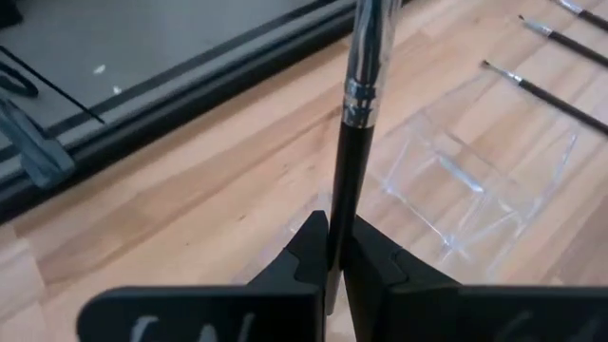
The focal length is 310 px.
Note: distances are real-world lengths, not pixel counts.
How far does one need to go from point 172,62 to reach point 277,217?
1.589 m

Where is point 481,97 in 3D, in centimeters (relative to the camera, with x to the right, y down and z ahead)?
(15.4, -6.7, 26.9)

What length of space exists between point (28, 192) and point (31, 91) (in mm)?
1592

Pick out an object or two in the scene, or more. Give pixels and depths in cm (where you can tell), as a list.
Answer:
- thin dark-handled makeup brush (359, 113): 6.5 cm
- small clear plastic holder (475, 190)

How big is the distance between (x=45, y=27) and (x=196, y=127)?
203.5 centimetres

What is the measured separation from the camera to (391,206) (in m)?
0.215

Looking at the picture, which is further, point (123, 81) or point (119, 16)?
point (119, 16)

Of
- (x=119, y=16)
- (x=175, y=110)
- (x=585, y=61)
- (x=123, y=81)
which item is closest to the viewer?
(x=175, y=110)

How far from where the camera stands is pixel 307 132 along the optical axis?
0.801 feet

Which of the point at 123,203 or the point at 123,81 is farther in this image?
the point at 123,81

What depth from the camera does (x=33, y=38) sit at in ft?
5.154

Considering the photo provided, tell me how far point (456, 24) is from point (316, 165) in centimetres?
23.0

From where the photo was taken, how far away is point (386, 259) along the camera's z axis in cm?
7.0

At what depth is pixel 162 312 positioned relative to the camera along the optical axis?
34mm

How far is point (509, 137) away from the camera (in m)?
0.249

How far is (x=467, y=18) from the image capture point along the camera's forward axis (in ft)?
1.065

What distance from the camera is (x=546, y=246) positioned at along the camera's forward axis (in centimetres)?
20.4

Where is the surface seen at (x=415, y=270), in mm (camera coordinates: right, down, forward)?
(23, 21, 66)
